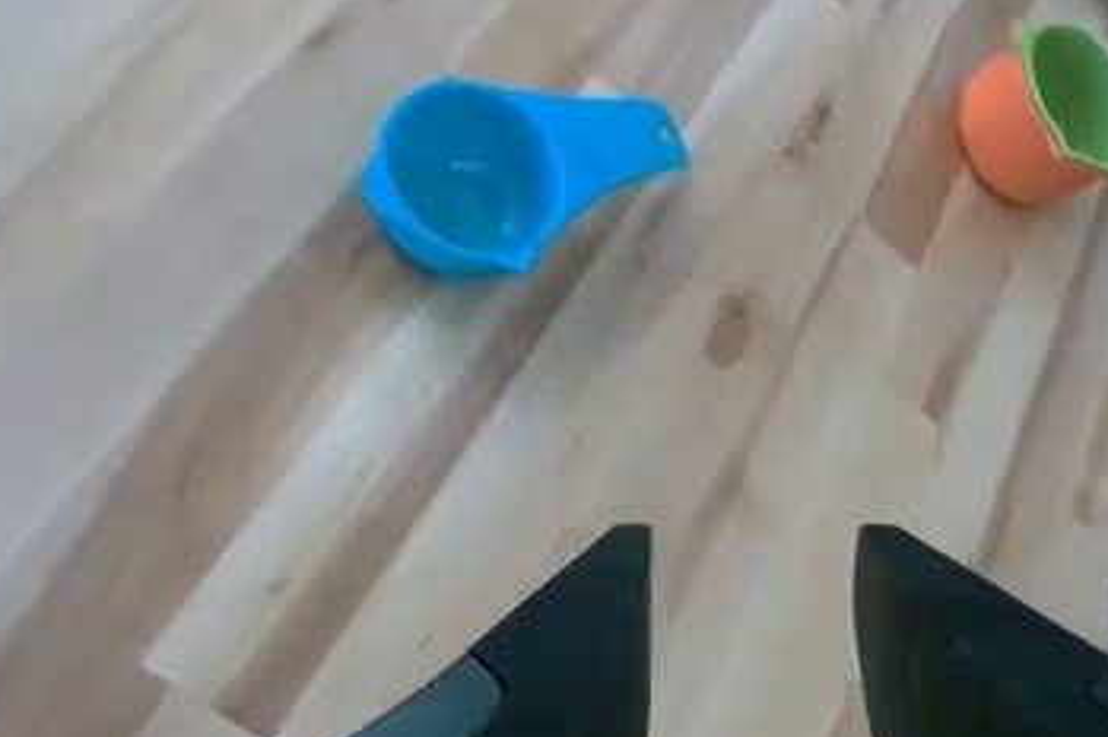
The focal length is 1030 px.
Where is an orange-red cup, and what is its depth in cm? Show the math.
Position in the image: (1017, 122)
Opposite edges: (971, 76), (1052, 202)
Size in pixels = sqrt((1052 - 971)^2 + (202 - 76)^2) = 150 px
Real size: about 7.7 cm
Depth = focal length * real size / size in pixels = 1030 * 7.7 / 150 = 52.9 cm
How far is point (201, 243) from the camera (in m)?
0.33
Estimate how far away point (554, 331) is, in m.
0.39
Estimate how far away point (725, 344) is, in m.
0.43
